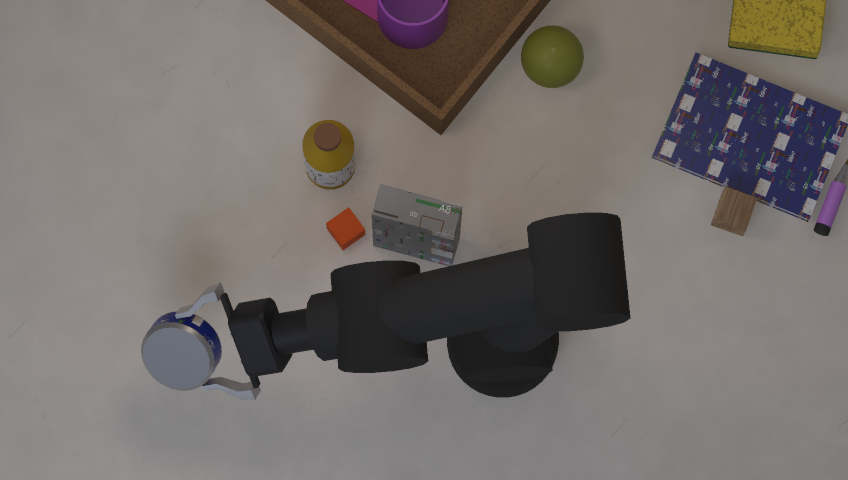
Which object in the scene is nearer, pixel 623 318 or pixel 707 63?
pixel 623 318

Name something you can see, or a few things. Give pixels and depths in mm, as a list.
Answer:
- box [416,225]: 3676 mm
- can [181,351]: 3668 mm

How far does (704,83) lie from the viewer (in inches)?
152.58

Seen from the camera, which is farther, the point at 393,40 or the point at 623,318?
the point at 393,40

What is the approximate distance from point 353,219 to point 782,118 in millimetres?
511

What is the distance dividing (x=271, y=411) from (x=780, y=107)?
68.5 centimetres

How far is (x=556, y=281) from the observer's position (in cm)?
339.4

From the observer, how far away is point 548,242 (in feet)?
11.17

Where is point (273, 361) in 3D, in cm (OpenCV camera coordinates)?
(-16.4, 13.2, 363.5)

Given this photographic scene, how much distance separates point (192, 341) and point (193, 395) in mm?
170

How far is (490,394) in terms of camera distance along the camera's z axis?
3800 mm

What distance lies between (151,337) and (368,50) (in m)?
0.46

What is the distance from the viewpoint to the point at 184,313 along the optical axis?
11.995ft

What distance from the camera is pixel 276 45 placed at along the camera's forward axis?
3.90 meters

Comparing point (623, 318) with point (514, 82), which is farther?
point (514, 82)

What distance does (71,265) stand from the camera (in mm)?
3844

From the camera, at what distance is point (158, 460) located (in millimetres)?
3800

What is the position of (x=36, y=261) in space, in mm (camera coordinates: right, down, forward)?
(-446, 25, 3845)
